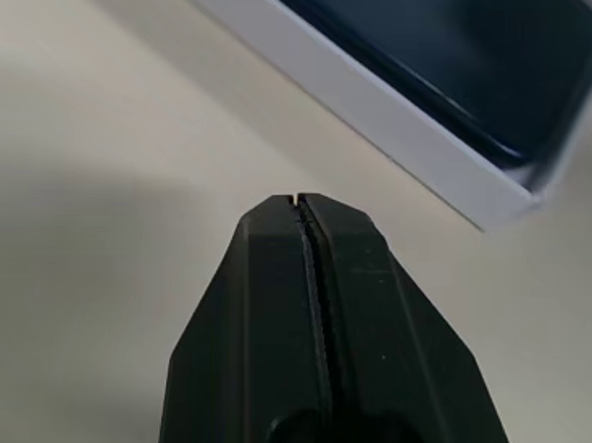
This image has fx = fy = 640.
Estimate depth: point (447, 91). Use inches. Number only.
6.4

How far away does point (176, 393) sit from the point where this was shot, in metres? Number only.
0.063

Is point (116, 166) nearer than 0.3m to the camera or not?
yes

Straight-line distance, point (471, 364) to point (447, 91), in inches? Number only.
4.3

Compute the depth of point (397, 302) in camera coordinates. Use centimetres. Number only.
6.9

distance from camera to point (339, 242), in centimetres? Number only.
7.6

